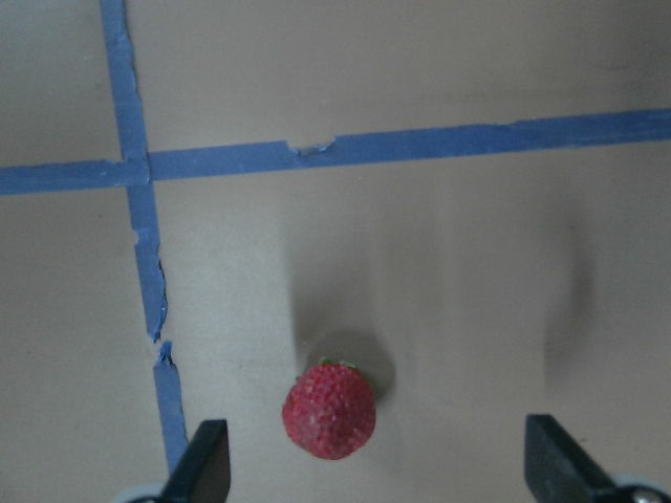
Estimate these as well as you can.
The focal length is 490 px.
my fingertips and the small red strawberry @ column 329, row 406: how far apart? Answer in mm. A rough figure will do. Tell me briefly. 19 mm away.
